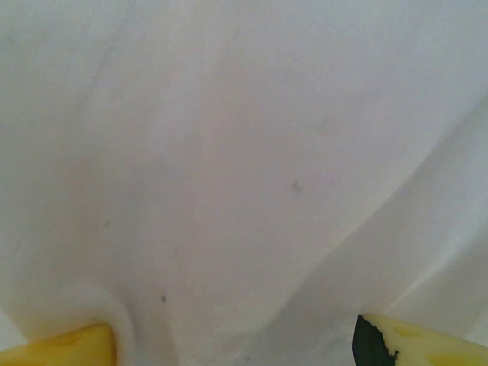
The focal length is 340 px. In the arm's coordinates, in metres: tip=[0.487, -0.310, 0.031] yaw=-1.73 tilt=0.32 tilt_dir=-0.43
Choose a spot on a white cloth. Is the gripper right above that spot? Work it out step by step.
White cloth: pixel (219, 179)
Going straight down, the gripper lands at: (231, 316)
Gap right in the image ≈ -0.003 m
Gap up in the image ≈ 0.042 m
Image right, in the arm's axes = (cos(yaw), sin(yaw)) = (cos(-1.73), sin(-1.73)) = (-0.159, -0.987)
Image up, in the arm's axes = (-sin(yaw), cos(yaw)) = (0.987, -0.159)
Move = gap right × image right + gap up × image up = -0.003 × (-0.159, -0.987) + 0.042 × (0.987, -0.159) = (0.042, -0.004) m
New position = tip + move = (0.487, -0.310) + (0.042, -0.004) = (0.529, -0.314) m
Length of the move = √(0.042² + (-0.004)²) = 0.042 m
Lined up (within 0.02 m)? 0.042 ≥ 0.02, so no
